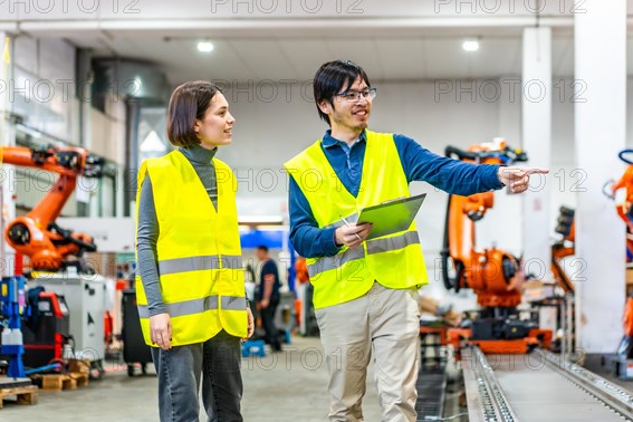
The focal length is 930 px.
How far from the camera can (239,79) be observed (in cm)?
2026

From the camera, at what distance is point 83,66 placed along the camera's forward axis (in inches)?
710

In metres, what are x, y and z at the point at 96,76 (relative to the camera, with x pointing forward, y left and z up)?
(18.50, 4.37, 2.67)

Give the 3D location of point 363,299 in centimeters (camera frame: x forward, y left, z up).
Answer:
(311, -16, -30)

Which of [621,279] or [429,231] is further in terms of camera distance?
[429,231]

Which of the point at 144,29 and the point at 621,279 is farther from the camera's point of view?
the point at 144,29

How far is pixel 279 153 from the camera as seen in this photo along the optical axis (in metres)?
21.3

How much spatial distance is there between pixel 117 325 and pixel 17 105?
3.76 meters

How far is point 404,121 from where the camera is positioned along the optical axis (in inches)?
831

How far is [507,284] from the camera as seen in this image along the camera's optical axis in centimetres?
973

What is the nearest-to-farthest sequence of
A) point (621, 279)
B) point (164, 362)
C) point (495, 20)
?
point (164, 362) → point (621, 279) → point (495, 20)

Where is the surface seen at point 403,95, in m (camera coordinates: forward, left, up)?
(21.10, -1.98, 2.62)

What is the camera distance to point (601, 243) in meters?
9.56

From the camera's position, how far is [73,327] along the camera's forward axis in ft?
31.8

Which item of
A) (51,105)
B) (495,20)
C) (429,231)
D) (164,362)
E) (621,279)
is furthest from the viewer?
(429,231)

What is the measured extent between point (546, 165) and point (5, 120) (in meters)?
7.31

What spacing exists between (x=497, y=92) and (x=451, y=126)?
1271 mm

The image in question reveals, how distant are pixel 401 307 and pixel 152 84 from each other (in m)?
16.5

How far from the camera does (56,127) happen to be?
16394 millimetres

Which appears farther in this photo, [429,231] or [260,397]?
[429,231]

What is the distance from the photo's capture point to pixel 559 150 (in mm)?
20665

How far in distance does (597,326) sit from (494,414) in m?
5.12

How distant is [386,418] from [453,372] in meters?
7.53
